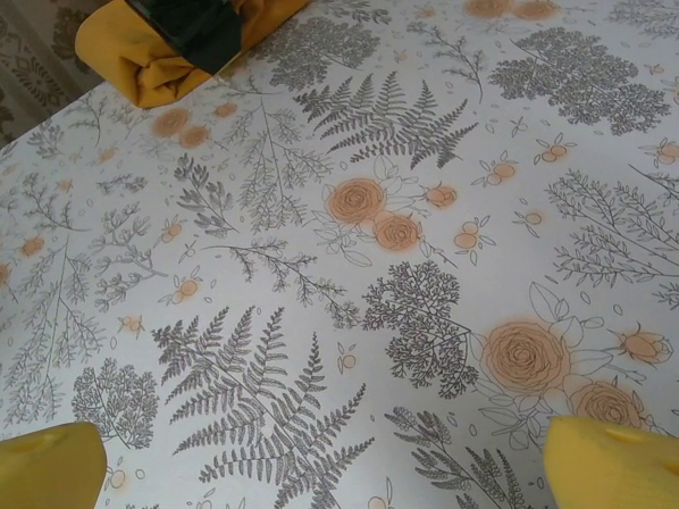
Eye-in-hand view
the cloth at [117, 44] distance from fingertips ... 42.2 cm
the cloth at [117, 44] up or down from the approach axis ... up
